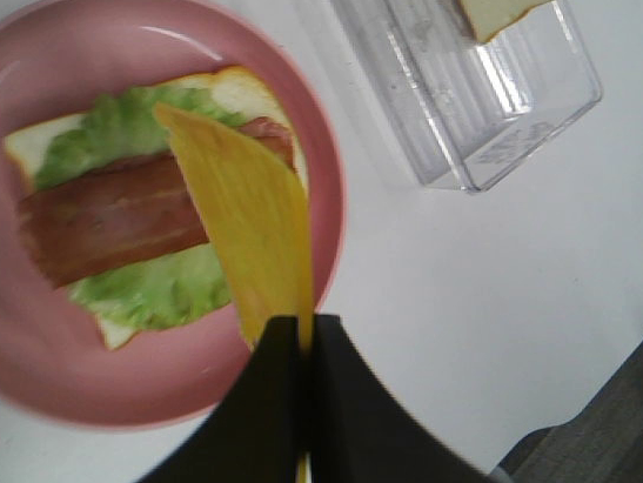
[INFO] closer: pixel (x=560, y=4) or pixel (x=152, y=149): Pixel (x=152, y=149).
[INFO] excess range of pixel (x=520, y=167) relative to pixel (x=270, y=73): 12cm.
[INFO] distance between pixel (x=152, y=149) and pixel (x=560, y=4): 28cm.
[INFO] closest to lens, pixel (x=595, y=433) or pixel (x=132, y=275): Pixel (x=132, y=275).
